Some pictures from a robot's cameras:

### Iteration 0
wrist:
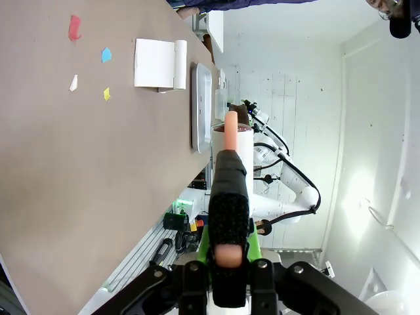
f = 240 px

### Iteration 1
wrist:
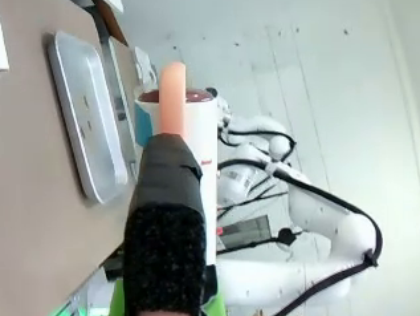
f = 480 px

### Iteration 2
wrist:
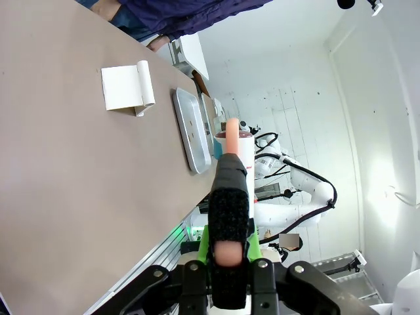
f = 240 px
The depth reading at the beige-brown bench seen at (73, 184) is 348 millimetres.
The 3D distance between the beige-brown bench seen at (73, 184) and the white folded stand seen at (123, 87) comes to 254 millimetres.
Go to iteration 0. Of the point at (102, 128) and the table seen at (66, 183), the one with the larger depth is the point at (102, 128).
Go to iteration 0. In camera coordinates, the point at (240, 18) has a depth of 3129 millimetres.
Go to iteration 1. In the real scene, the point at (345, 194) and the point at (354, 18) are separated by 1429 millimetres, point to point.
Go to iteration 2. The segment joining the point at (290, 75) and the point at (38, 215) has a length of 3934 millimetres.
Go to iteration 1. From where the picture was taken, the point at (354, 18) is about 3733 millimetres away.
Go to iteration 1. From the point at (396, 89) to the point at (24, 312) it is 3720 millimetres.
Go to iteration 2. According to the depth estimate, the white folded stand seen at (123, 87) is 496 millimetres from the camera.
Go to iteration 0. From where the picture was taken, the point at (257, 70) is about 3632 millimetres away.
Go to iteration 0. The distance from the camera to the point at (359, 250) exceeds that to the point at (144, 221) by 1971 millimetres.
